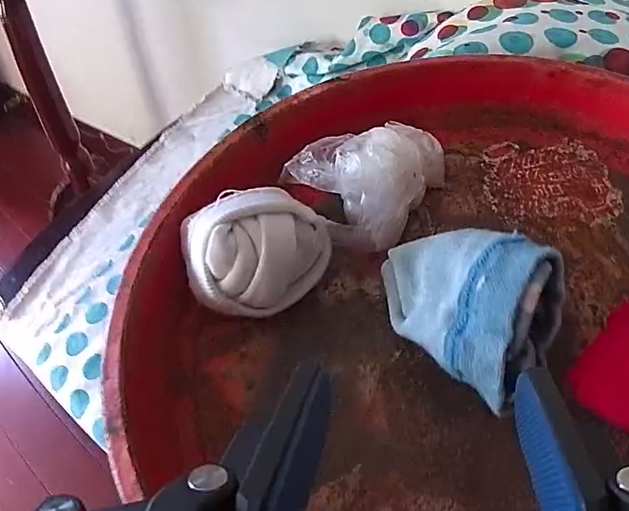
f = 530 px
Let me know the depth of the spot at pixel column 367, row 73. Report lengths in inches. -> 10.9
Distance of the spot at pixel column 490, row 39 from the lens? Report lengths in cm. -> 33.3
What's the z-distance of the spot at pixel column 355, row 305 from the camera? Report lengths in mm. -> 223
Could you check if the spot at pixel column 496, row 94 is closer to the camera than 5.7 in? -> no
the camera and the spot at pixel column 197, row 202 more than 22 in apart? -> no
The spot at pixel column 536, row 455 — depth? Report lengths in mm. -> 94
